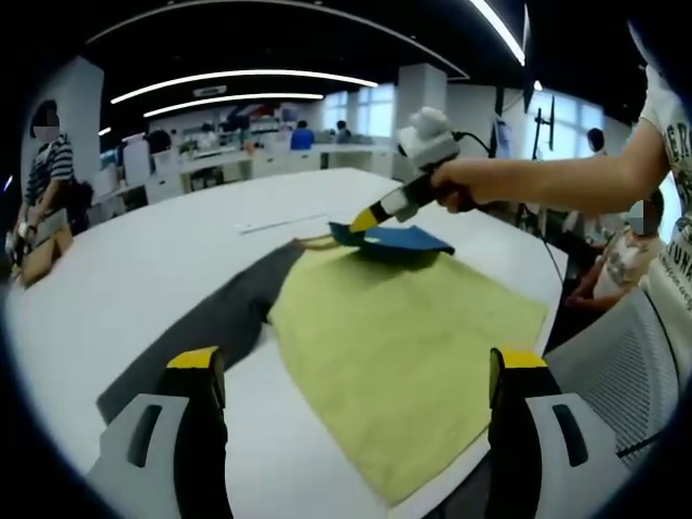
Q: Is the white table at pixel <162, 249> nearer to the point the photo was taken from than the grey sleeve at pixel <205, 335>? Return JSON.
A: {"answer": false}
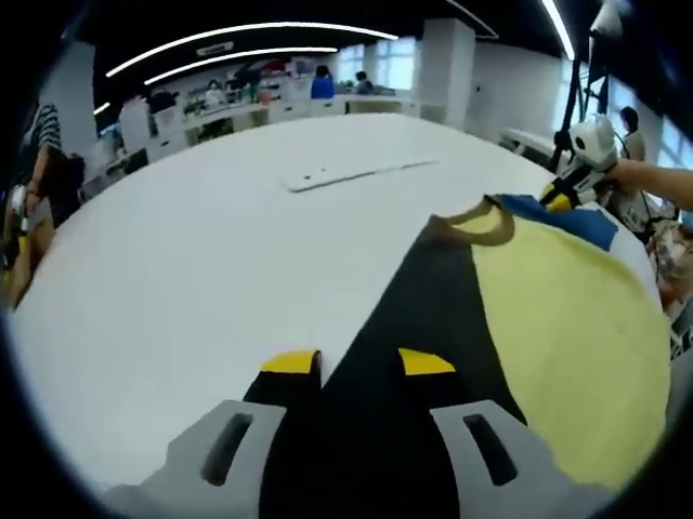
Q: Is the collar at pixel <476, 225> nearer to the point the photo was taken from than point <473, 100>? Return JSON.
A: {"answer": true}
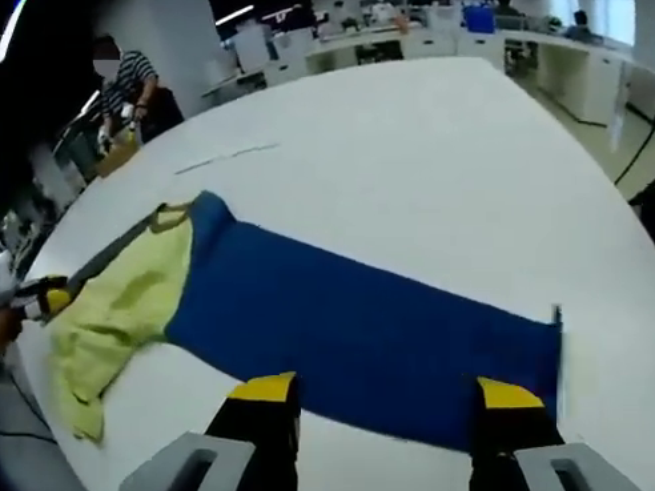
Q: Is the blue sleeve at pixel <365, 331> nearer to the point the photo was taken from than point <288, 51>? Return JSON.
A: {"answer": true}
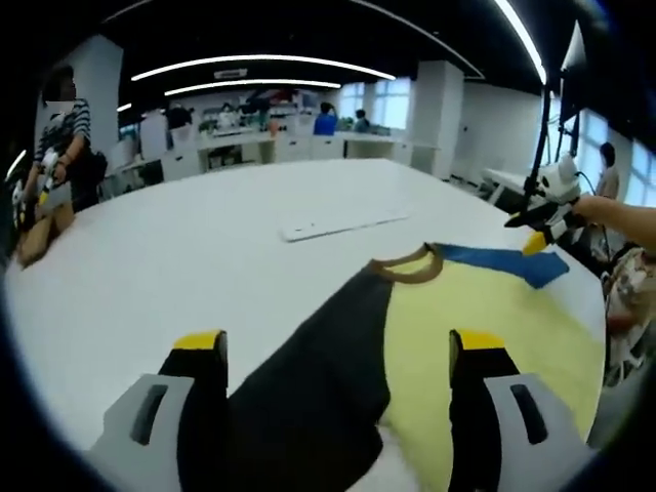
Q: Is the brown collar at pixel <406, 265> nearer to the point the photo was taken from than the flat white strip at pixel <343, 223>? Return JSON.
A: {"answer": true}
